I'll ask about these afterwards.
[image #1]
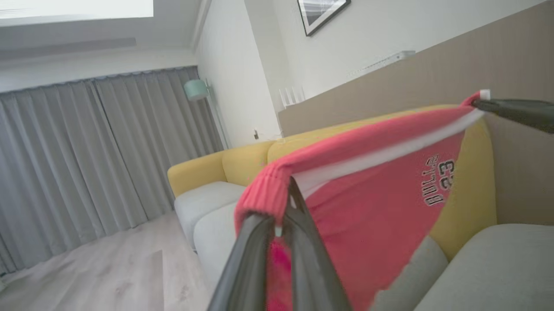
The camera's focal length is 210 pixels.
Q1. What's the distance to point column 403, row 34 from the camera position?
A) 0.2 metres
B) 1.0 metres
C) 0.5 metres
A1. B) 1.0 metres

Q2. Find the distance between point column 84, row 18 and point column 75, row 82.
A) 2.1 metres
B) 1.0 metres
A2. B) 1.0 metres

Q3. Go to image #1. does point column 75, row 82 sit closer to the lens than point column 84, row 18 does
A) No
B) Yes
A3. A) No

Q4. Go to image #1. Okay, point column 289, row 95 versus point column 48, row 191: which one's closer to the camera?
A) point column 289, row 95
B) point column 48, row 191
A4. A) point column 289, row 95

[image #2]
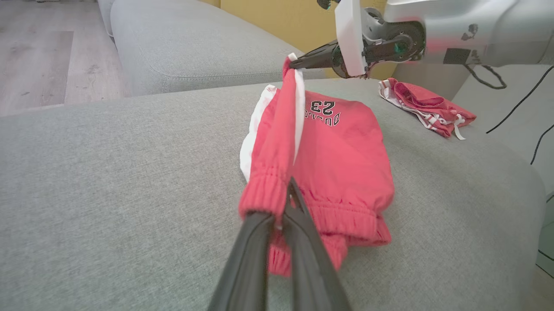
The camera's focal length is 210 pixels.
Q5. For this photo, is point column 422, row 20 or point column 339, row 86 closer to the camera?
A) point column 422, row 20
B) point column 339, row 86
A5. A) point column 422, row 20

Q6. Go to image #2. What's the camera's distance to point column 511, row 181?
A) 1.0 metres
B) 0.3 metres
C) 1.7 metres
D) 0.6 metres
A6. B) 0.3 metres

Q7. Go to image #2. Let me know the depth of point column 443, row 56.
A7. 0.2 metres

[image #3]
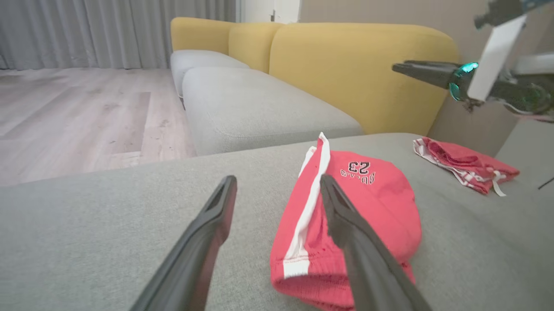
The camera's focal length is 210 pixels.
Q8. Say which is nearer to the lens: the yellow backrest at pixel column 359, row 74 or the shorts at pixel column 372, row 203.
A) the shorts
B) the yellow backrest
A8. A) the shorts

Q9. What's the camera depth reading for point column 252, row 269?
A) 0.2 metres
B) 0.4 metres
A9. A) 0.2 metres

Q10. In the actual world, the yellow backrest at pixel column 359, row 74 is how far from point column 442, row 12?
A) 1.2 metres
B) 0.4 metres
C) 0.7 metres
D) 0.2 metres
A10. B) 0.4 metres

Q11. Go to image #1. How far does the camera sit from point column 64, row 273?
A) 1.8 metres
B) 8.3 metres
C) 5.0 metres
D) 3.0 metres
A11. A) 1.8 metres

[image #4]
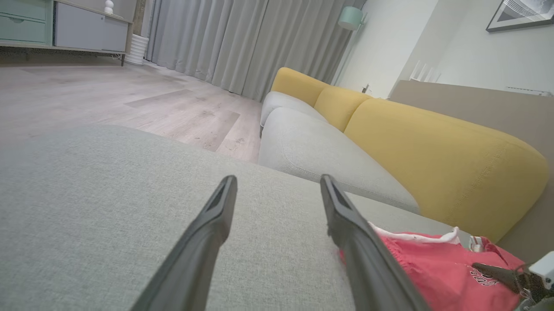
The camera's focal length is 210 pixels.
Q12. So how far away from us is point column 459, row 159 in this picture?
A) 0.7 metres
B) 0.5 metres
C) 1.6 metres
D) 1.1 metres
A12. A) 0.7 metres

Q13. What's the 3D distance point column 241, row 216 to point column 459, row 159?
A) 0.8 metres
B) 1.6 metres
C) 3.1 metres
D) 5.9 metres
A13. A) 0.8 metres

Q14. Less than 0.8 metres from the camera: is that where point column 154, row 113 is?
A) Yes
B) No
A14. B) No

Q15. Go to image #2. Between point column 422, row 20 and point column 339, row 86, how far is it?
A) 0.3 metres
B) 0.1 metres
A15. A) 0.3 metres

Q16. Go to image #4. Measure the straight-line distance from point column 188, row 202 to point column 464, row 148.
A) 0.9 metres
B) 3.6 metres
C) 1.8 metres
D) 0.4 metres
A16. A) 0.9 metres

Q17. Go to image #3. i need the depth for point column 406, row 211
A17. 0.3 metres

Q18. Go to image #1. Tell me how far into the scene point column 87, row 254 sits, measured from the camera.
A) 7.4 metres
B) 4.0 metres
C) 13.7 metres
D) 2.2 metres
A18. D) 2.2 metres

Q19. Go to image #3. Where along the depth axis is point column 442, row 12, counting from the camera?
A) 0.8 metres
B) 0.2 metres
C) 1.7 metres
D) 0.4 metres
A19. A) 0.8 metres

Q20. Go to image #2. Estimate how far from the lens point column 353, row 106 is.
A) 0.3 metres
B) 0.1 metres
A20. A) 0.3 metres

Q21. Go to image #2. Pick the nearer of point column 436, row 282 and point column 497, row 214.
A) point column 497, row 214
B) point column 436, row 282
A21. B) point column 436, row 282

